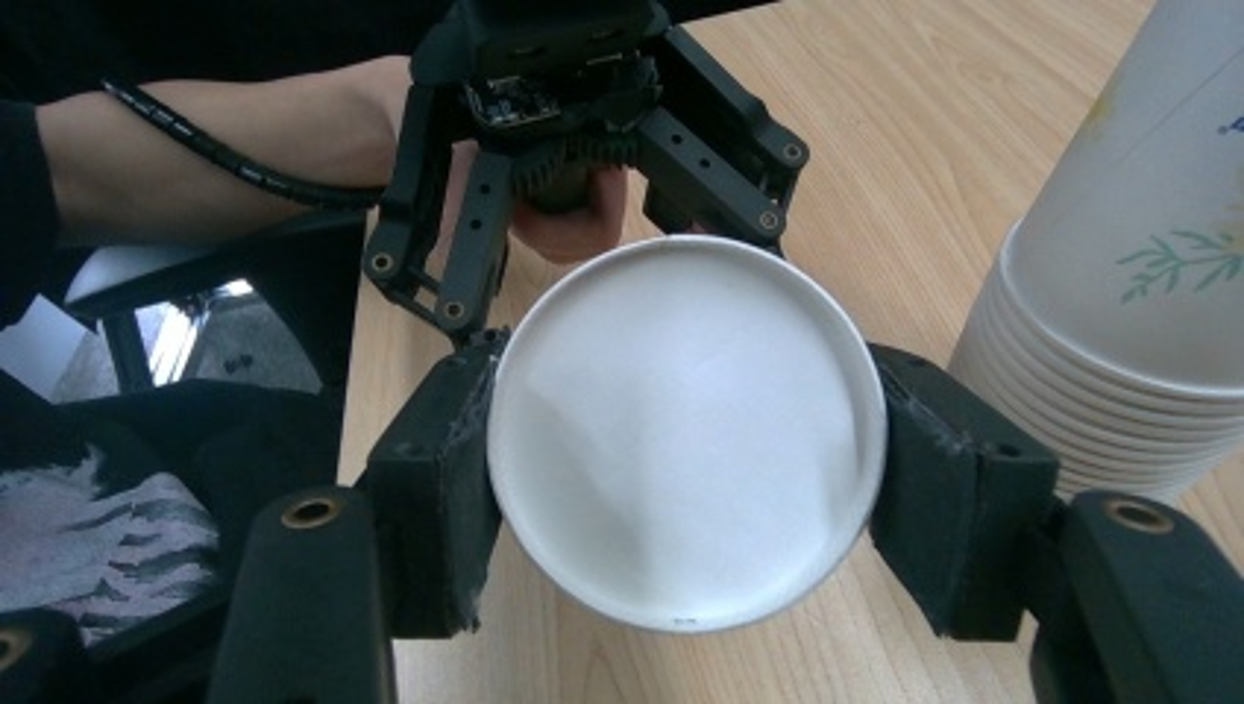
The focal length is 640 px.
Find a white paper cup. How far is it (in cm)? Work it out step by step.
Location: (688, 418)
Edge pixels: (547, 294), (827, 574)
Size in pixels = √((827 − 547)² + (574 − 294)²) = 396 px
Physical size ≈ 5.2 cm
Distance from the camera = focal length × physical size ÷ size in pixels = 640 × 5.2 ÷ 396 = 8.4 cm
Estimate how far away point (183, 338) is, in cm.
125.7
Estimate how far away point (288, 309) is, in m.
0.48
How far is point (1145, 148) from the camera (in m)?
0.12
